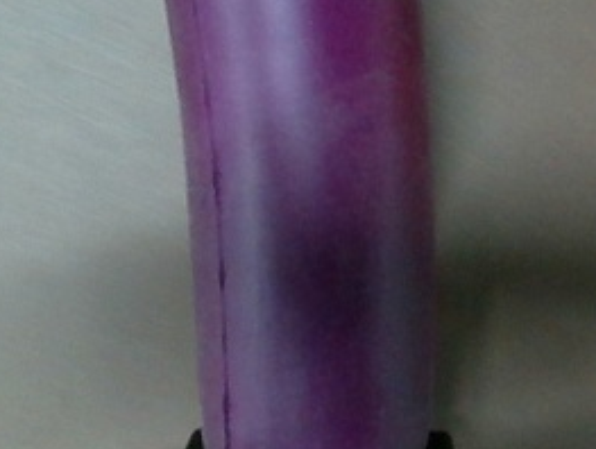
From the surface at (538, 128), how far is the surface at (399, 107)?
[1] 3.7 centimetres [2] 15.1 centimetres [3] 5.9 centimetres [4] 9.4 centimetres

3

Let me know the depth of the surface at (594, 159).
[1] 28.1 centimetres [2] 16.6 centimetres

2

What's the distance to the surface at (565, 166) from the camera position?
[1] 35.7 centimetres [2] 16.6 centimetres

2

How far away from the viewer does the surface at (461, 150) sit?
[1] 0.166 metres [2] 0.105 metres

1

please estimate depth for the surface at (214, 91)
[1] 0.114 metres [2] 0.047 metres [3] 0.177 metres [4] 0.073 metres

1

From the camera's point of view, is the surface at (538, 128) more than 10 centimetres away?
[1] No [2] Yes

2

